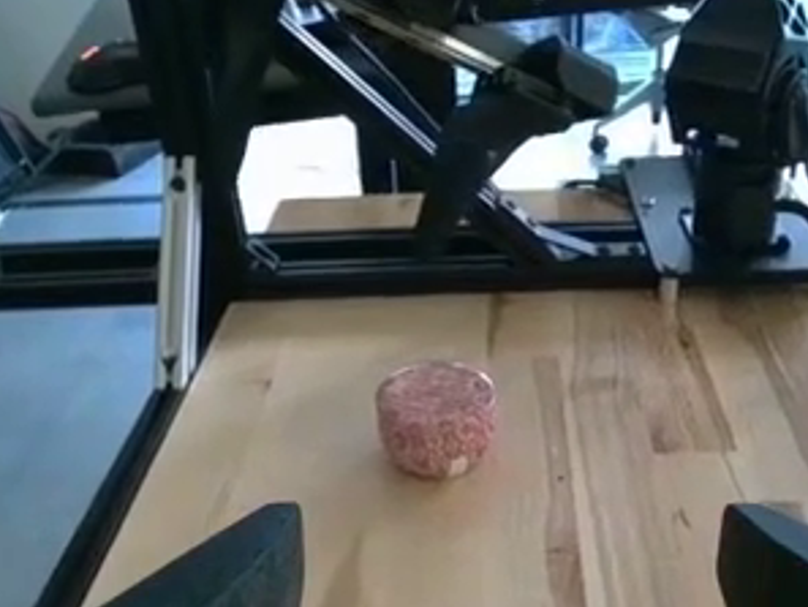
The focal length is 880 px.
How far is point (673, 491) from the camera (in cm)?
44.1
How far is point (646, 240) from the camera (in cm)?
61.9
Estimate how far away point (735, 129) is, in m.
0.55
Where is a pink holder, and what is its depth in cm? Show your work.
Position in the image: (439, 417)
Edges: (436, 360), (436, 480)
Span in pixels = 480 - 360 = 120 px
Real span: about 6.4 cm
Depth = focal length * real span / span in pixels = 880 * 6.4 / 120 = 46.9 cm
